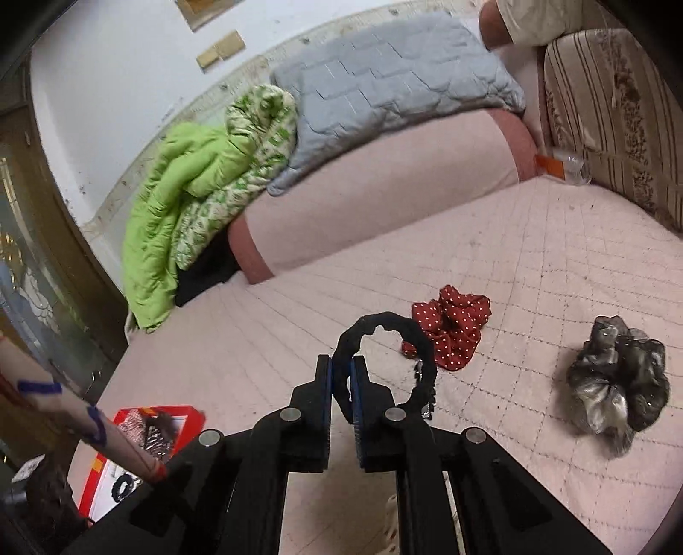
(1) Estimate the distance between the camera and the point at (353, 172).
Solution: 50.1cm
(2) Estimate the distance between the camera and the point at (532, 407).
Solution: 14.8cm
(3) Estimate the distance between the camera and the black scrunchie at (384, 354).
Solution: 27.0cm
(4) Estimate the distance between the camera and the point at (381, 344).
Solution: 28.3cm
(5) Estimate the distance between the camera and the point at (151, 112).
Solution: 60.6cm
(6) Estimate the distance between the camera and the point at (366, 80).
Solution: 43.2cm
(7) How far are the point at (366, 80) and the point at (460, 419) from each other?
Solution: 62.7cm
